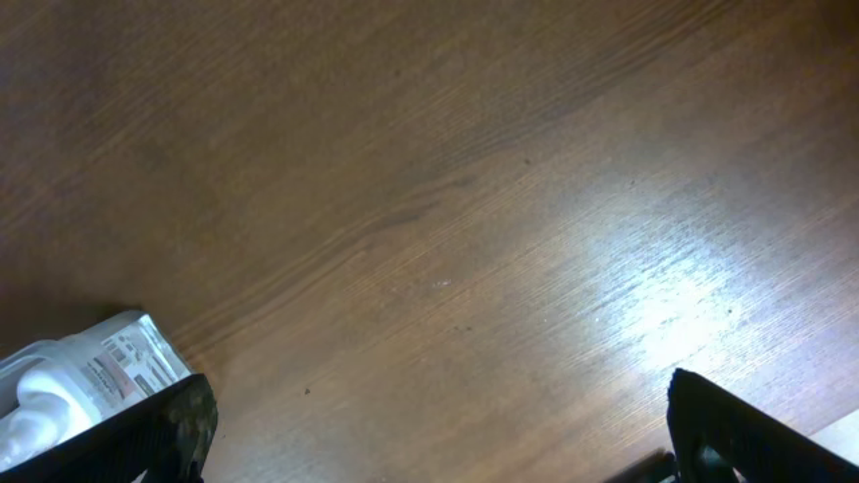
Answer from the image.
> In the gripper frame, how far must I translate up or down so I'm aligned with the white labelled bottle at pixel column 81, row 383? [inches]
down 4.8 inches
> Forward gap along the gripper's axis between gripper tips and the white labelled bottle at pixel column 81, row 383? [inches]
5.3 inches
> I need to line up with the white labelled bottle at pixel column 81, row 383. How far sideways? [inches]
left 8.5 inches
